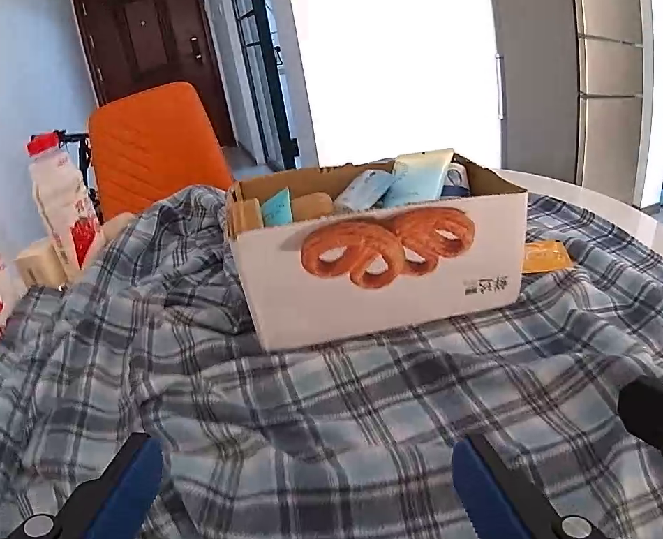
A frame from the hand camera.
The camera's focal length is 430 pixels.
Query: In this picture, how far from the camera is the spot at (93, 341) in mm?
Result: Approximately 311 mm
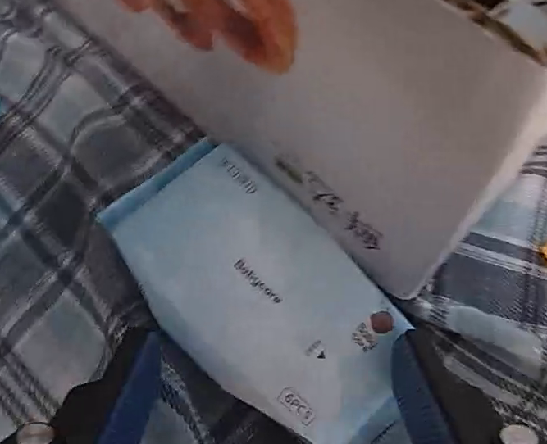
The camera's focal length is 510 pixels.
Query: In this picture, how far from the camera is the spot at (388, 224) in mm?
Result: Approximately 108 mm
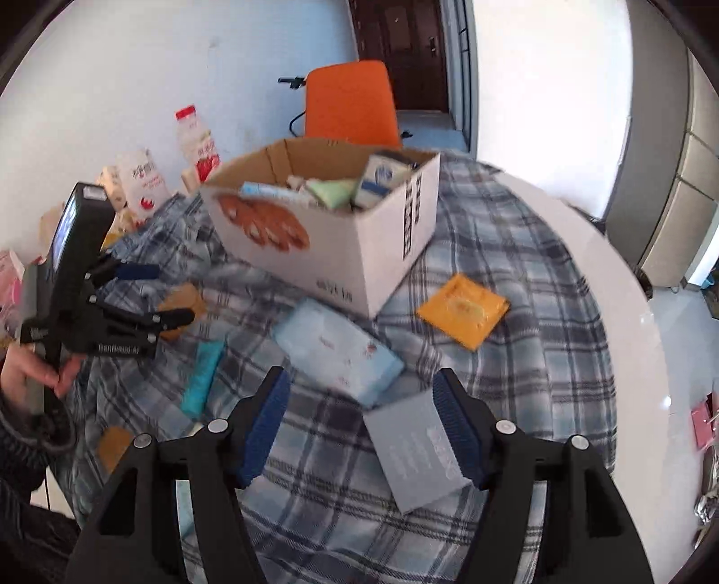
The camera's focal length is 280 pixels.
Query: In this picture, how far from the camera is the spot at (404, 127) in mm?
Result: Approximately 2679 mm
